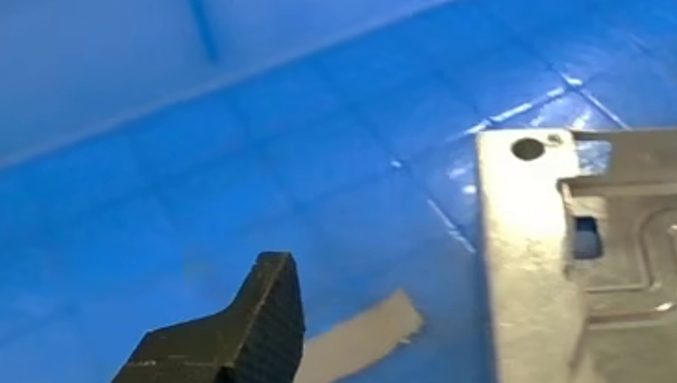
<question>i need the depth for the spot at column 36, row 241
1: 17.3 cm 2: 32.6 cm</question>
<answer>2</answer>
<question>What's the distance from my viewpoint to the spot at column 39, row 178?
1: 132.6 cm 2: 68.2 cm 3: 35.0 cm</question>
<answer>3</answer>
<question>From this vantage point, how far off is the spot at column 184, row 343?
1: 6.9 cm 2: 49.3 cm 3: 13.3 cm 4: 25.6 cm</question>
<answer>3</answer>
